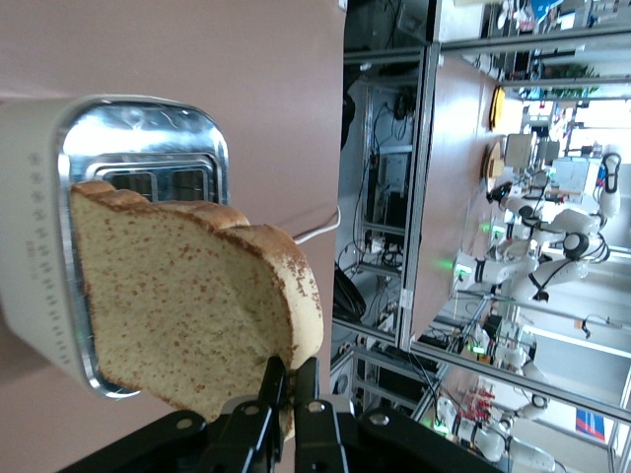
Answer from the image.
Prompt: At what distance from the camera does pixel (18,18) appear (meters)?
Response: Estimated at 0.355 m.

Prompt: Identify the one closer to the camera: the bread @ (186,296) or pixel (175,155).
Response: Looks like the bread @ (186,296).

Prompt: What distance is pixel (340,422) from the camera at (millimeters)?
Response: Somewhere near 116 mm.

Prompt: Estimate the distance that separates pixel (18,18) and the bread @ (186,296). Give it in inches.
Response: I get 14.4 in.

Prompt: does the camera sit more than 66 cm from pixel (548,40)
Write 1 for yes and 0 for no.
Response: 1

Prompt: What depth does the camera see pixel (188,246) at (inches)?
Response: About 6.6 in.

